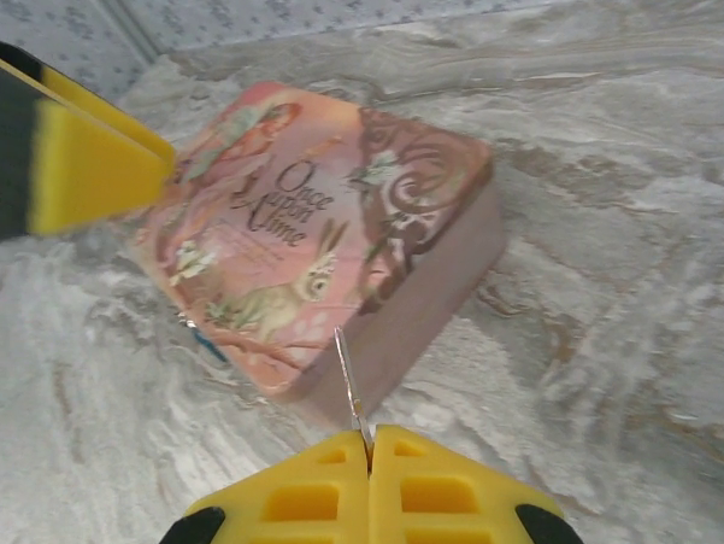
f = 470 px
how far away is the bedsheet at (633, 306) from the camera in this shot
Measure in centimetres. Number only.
bedsheet not visible
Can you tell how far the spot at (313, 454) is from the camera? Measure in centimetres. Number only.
8.0
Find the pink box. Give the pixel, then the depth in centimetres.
(325, 215), 27.4 centimetres
